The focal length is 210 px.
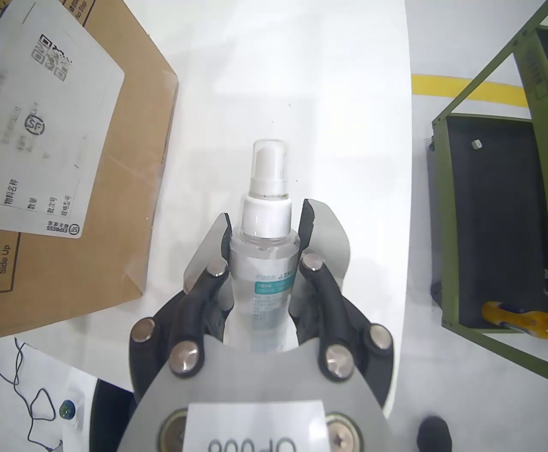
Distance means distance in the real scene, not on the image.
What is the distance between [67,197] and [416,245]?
2.902 ft

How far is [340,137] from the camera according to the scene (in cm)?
18.3

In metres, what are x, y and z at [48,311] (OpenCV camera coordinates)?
(-0.123, 0.052, 0.107)

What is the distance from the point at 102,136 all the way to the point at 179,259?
0.11 meters

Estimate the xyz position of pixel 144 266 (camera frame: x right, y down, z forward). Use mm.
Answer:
(-114, 44, 189)

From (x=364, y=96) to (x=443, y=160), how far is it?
0.64 meters

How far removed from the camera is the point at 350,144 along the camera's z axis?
0.18 metres

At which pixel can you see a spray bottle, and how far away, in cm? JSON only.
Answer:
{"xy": [266, 266], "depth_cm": 9.7}

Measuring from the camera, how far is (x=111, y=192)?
14.6cm

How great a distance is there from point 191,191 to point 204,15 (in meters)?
0.22

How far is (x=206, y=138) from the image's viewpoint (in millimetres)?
205

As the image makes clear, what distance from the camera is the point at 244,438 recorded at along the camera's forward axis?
4.2 centimetres

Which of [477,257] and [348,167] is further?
[477,257]

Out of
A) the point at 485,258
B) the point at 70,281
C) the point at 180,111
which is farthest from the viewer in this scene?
the point at 485,258

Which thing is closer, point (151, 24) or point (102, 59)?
point (102, 59)

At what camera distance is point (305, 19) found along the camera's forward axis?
0.21 m

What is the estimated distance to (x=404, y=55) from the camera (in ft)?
0.60

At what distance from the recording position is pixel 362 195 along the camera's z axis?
172mm
